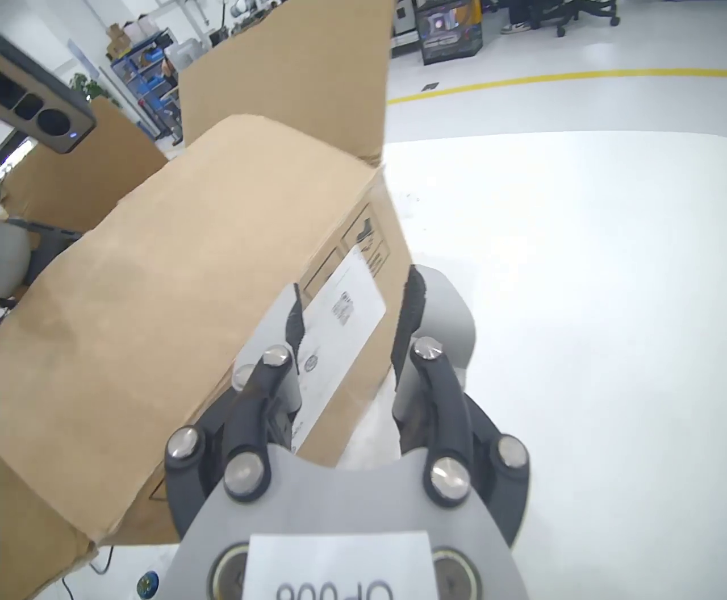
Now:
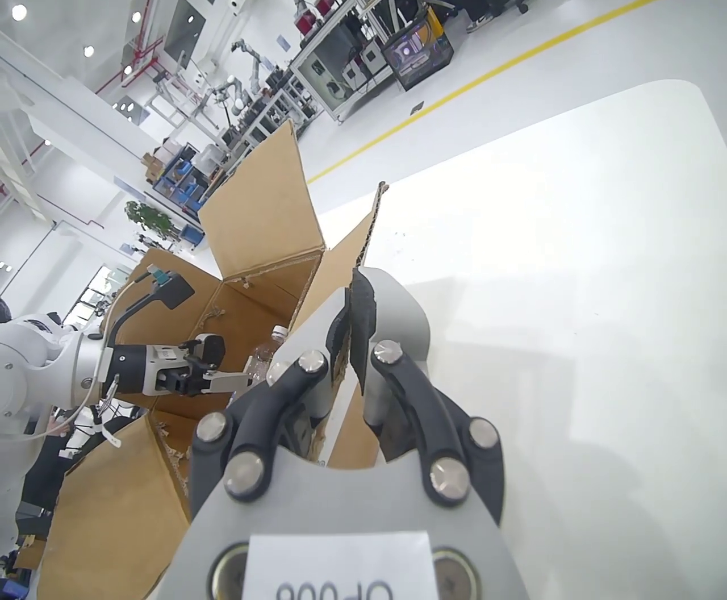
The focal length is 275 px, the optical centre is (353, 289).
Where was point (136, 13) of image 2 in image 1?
out of view
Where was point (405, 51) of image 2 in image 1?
[438, 23]
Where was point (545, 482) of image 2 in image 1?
[544, 507]
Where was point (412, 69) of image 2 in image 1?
[437, 45]
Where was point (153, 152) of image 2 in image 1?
[123, 25]
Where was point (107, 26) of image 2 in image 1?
out of view
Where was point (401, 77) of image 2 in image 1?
[424, 49]
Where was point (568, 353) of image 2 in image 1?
[591, 374]
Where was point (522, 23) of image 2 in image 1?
[554, 45]
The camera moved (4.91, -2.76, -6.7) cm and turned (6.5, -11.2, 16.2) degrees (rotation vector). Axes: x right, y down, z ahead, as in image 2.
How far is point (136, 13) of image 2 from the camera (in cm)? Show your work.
Match in image 1: out of view, so can't triangulate
Depth ≈ 446.3 cm
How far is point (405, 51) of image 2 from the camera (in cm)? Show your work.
Match in image 1: (438, 23)
Lens distortion: too large to triangulate
Depth ≈ 225.0 cm
